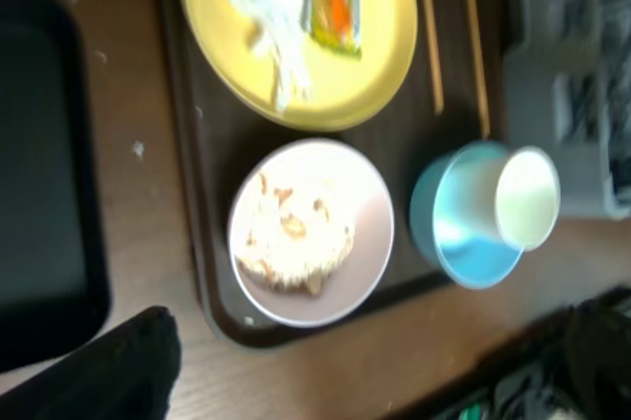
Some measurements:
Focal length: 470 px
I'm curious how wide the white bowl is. ~11.7 centimeters.
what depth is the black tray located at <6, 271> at ~25.2 centimeters.
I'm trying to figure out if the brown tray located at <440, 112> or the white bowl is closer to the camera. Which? The white bowl.
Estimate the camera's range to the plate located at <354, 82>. ~37.3 centimeters.
